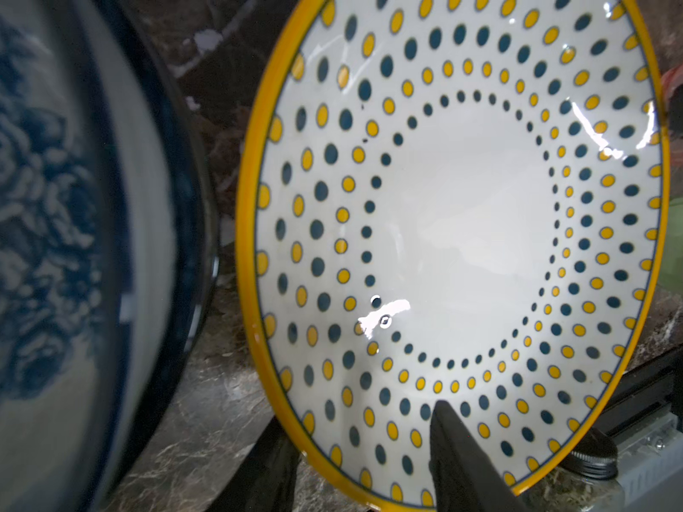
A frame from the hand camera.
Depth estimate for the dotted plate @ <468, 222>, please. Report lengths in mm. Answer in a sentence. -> The dotted plate @ <468, 222> sits 136 millimeters from the camera.
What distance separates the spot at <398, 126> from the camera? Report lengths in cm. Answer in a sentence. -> The distance from the camera to the spot at <398, 126> is 11.4 centimeters.
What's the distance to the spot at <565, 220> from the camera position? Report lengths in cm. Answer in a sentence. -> Along the camera's viewing axis, the spot at <565, 220> is 15.1 centimeters out.
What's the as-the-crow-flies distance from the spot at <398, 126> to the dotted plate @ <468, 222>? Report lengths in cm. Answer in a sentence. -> A string stretched from the spot at <398, 126> to the dotted plate @ <468, 222> would measure 5.6 centimeters.
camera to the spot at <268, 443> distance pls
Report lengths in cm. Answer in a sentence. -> The depth of the spot at <268, 443> is 7.5 centimeters.
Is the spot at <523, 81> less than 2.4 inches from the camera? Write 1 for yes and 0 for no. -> 0
